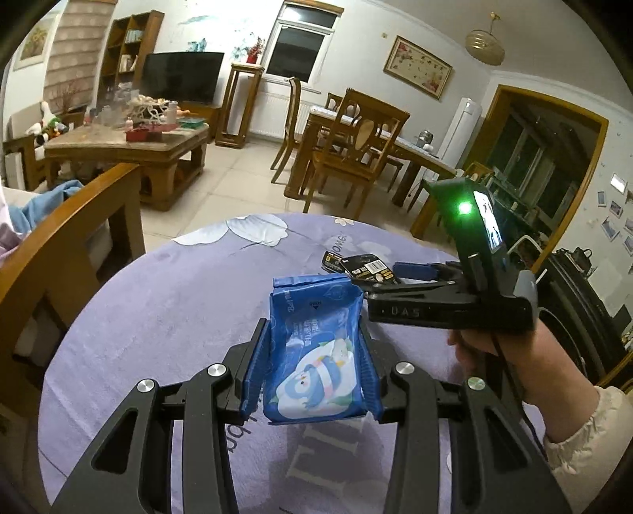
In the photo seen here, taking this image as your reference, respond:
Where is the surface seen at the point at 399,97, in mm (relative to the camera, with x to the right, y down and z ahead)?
(1309, -2477, 2832)

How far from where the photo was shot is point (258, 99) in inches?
108.12

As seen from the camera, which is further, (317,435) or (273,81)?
(273,81)

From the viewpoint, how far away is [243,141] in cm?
281.0

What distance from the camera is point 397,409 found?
6.5cm

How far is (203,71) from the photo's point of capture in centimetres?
214.1

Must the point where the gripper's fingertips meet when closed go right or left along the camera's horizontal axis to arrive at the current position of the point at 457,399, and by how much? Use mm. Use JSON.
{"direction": "right", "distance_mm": 51}

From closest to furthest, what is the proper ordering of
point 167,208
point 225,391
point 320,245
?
point 225,391 < point 320,245 < point 167,208

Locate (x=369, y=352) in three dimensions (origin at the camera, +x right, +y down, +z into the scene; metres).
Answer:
(0.024, 0.036, 0.094)

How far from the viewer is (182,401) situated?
0.221 ft

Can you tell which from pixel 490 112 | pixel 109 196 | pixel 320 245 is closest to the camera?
pixel 320 245

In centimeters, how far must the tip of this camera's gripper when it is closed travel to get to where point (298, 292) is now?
2.1

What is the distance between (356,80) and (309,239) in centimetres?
360.7

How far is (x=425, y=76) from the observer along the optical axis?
2.557 m

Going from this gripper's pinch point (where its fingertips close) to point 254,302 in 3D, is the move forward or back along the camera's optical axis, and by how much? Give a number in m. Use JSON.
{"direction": "forward", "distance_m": 0.070}

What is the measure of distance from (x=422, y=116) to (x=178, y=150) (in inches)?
135.32

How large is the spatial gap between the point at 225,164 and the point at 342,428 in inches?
101.58

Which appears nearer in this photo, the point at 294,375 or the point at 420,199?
the point at 294,375

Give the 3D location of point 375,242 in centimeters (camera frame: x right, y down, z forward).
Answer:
(9.0, -3.2, 33.6)

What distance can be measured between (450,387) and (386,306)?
10.3 cm

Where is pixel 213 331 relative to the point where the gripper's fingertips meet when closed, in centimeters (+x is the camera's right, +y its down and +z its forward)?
(-7.2, 1.5, 3.7)

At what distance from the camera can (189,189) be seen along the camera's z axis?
1711 millimetres

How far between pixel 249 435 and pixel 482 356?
186 mm

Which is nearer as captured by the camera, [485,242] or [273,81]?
[485,242]

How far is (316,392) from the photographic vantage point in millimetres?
94

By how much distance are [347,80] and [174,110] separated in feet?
8.230

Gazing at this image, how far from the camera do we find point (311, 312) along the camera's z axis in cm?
13.0
